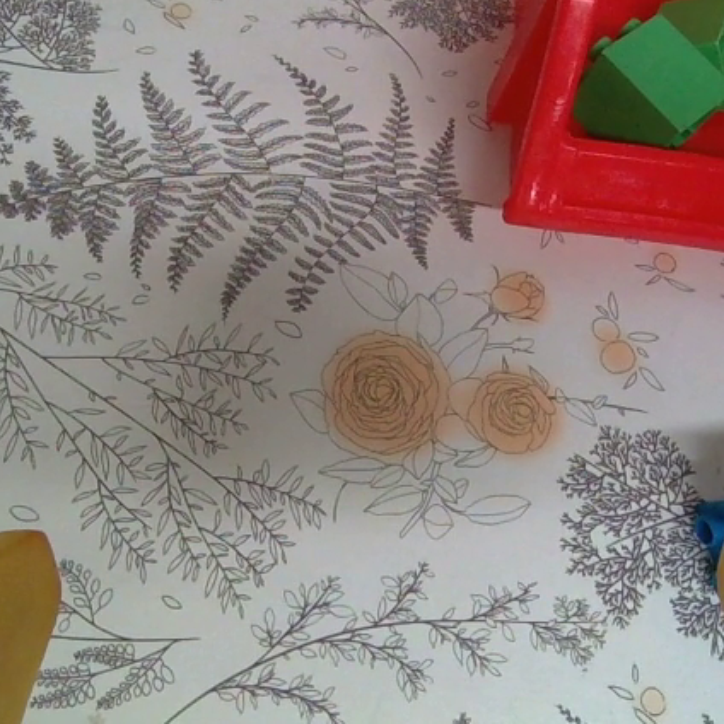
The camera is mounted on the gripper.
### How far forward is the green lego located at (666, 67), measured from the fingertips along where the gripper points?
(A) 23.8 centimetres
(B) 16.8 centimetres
(B) 16.8 centimetres

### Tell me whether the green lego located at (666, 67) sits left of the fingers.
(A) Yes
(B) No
(B) No

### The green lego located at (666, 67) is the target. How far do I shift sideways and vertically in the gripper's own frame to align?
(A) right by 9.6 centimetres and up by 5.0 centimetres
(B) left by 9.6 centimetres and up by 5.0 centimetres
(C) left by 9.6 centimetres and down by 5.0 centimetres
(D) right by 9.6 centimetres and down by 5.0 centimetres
(A) right by 9.6 centimetres and up by 5.0 centimetres

